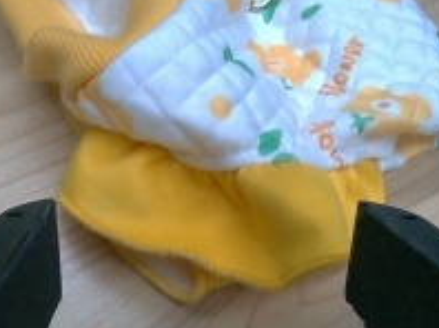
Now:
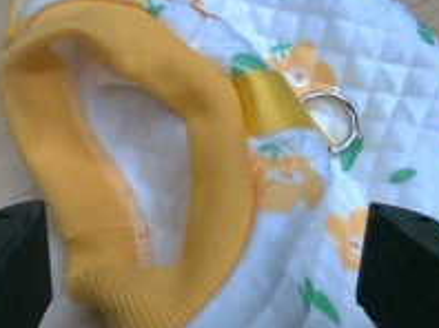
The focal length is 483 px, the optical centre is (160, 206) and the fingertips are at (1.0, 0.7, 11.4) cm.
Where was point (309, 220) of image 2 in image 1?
[229, 15]
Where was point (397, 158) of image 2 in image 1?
[307, 0]
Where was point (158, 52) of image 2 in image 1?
out of view
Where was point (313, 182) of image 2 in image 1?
out of view
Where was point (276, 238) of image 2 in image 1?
[199, 6]
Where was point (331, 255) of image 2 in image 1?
[252, 58]
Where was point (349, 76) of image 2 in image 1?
out of view
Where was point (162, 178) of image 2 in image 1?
[109, 14]
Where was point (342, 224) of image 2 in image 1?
[263, 50]
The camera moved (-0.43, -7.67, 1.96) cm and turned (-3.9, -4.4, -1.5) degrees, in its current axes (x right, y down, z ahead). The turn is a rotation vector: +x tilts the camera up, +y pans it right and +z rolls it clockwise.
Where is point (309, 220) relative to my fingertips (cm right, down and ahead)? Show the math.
Same point in image 1: (229, 15)
Lens distortion: small
With the camera's turn undone = (229, 15) rotated by (3.9, 4.4, 1.5) degrees = (276, -25)
Shift in y = -25 − 220 = -245 px
Pixels from centre = -25 − 206 = -231 px
Depth = (focal length × move down − pixels from centre × move ahead) ÷ shift = (483 × (-7.67) − (-231) × 1.96) ÷ (-245) = (-3704.61 − (-452.76)) ÷ (-245) = -3251.85 ÷ (-245) = 13.3 cm
Right of the camera = (x − centre x) × depth ÷ focal length = (309 − 160) × 13.3 ÷ 483 = 4.1 cm
Down from the camera = (y − centre y) × depth ÷ focal length = (220 − 206) × 13.3 ÷ 483 = 0.4 cm
From the fingertips = (right, down, depth) − fingertips = (4.1, 0.4, 13.3) − (1.0, 0.7, 11.4) = (3.1, -0.3, 1.9) cm
Between the fingers? no
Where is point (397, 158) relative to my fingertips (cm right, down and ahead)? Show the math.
Same point in image 1: (307, 0)
Lens distortion: small
With the camera's turn undone = (307, 0) rotated by (3.9, 4.4, 1.5) degrees = (360, -42)
Shift in y = -42 − 158 = -200 px
Pixels from centre = -42 − 206 = -248 px
Depth = (focal length × move down − pixels from centre × move ahead) ÷ shift = (483 × (-7.67) − (-248) × 1.96) ÷ (-200) = (-3704.61 − (-486.08)) ÷ (-200) = -3218.53 ÷ (-200) = 16.1 cm
Right of the camera = (x − centre x) × depth ÷ focal length = (397 − 160) × 16.1 ÷ 483 = 7.9 cm
Down from the camera = (y − centre y) × depth ÷ focal length = (158 − 206) × 16.1 ÷ 483 = -1.6 cm
From the fingertips = (right, down, depth) − fingertips = (7.9, -1.6, 16.1) − (1.0, 0.7, 11.4) = (6.9, -2.3, 4.7) cm
Between the fingers? no
